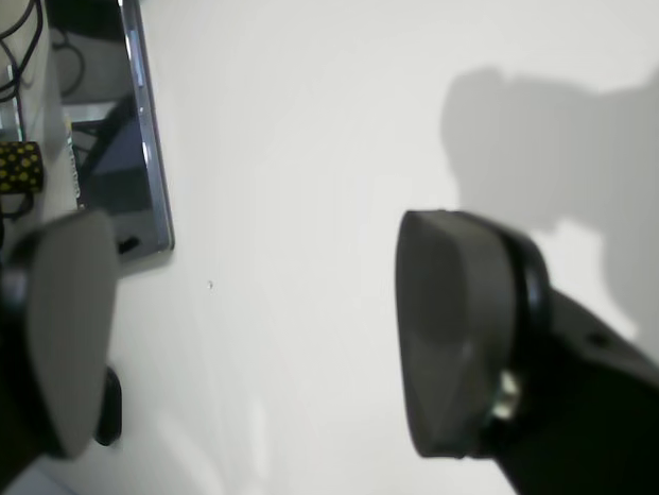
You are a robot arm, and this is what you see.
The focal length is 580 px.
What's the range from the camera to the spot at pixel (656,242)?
The depth is 7.8 in.
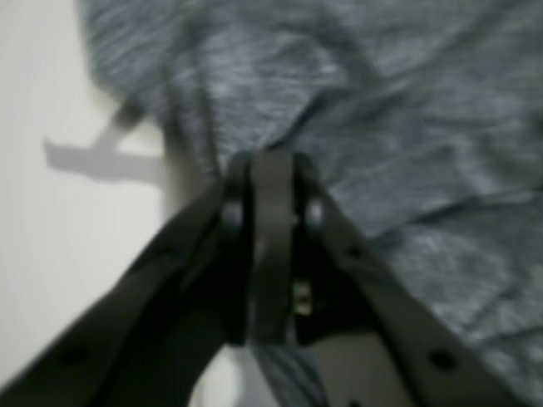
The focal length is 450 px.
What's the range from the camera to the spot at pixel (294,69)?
The depth is 5.7 in.
